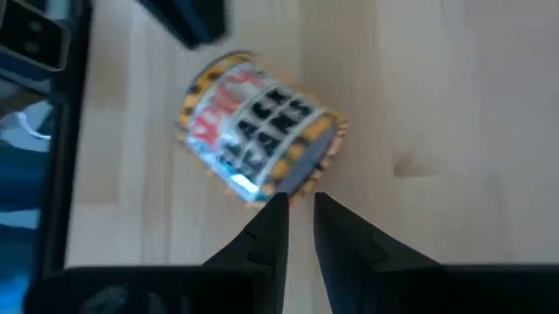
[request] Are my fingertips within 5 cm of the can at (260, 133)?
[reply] Yes
